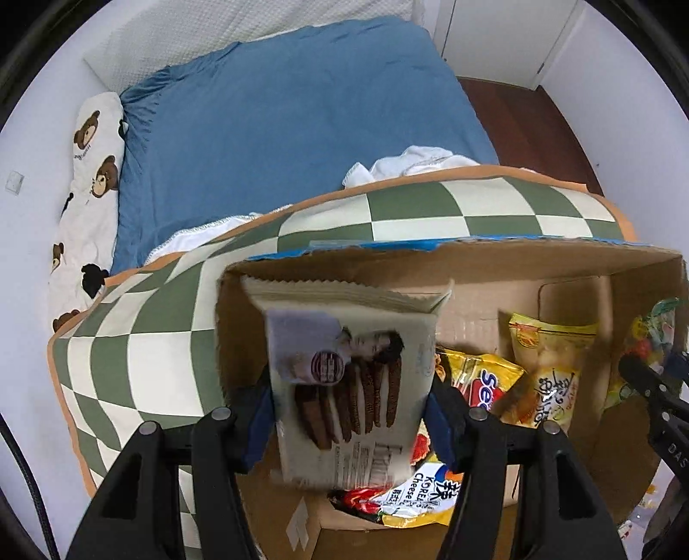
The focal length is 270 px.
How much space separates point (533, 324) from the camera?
14.3cm

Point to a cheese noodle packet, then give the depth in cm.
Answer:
(414, 496), 12.8 cm

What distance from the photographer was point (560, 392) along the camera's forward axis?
11.7 cm

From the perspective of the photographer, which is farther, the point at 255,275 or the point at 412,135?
the point at 412,135

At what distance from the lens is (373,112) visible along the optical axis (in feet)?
1.84

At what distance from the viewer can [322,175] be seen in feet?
1.81

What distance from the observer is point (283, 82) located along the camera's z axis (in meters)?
0.58

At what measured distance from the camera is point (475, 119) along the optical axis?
1.880 ft

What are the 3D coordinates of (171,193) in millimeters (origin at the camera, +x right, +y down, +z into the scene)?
(-469, -254, 563)

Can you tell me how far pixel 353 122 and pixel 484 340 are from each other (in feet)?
1.97

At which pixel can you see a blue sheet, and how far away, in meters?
(280, 129), 0.568 meters

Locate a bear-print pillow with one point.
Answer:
[95,151]

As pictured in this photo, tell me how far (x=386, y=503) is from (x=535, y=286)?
18.7 centimetres

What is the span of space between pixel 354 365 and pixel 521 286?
0.14 meters

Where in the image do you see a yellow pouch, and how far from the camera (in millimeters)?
(547, 366), 129 millimeters

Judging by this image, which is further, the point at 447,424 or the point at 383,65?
the point at 383,65

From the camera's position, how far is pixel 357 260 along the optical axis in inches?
3.84

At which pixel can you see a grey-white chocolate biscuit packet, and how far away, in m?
(345,345), 0.095 m

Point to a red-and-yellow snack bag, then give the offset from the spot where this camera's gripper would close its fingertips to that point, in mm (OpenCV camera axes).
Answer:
(482, 379), offset (82, 20, 6)

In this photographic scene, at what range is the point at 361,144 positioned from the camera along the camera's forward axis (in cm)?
55.4

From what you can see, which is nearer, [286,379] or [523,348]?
[286,379]

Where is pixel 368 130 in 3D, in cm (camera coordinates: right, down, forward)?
(5.4, -38.1, 55.7)
